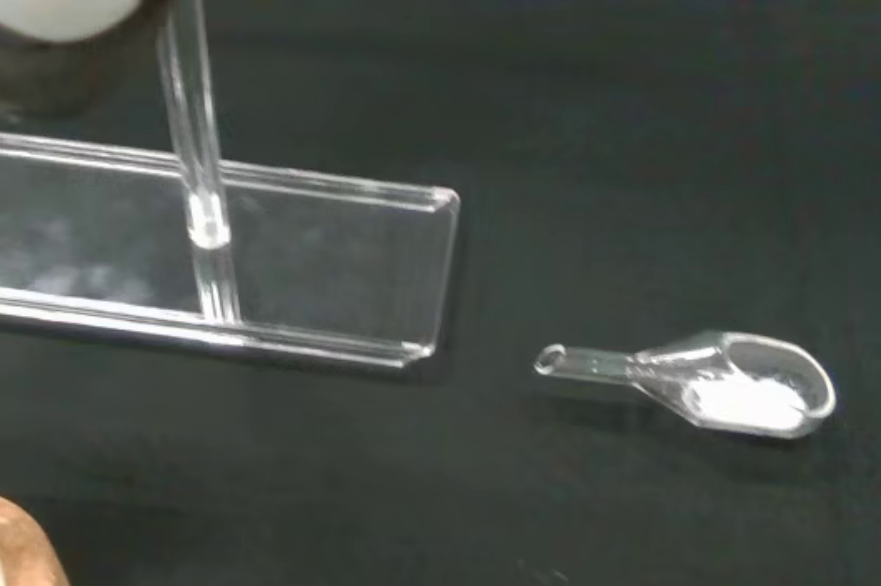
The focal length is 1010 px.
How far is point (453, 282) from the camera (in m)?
0.420
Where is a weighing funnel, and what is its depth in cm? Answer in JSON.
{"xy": [711, 382], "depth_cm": 38.4}
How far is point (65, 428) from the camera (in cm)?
37.2
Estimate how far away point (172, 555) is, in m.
0.341
